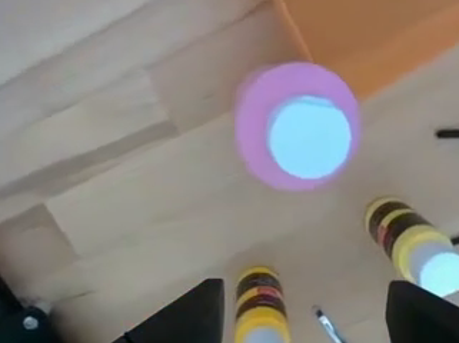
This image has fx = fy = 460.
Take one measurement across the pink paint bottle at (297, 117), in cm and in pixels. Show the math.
True size ≈ 4.7 cm
Endpoints: (297, 63), (297, 189)
Size in pixels = 189 - 63 = 126 px
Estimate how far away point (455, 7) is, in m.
0.296
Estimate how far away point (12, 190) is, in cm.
31.5
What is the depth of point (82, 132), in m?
0.306
